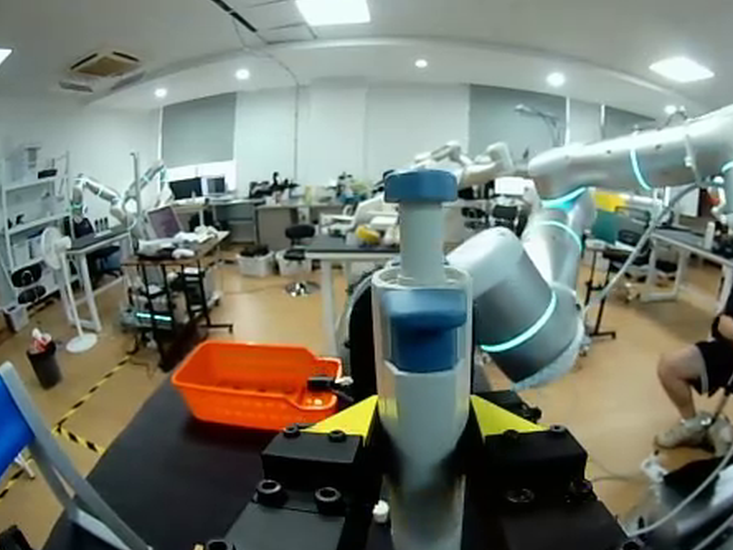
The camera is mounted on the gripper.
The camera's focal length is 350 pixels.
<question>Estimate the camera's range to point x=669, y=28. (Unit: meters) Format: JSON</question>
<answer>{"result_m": 1.55}</answer>
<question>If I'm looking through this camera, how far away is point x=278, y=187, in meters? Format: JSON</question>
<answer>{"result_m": 4.42}</answer>
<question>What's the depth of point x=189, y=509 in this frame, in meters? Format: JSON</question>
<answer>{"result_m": 0.36}</answer>
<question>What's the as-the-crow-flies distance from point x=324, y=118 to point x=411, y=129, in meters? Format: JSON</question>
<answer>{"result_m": 1.33}</answer>
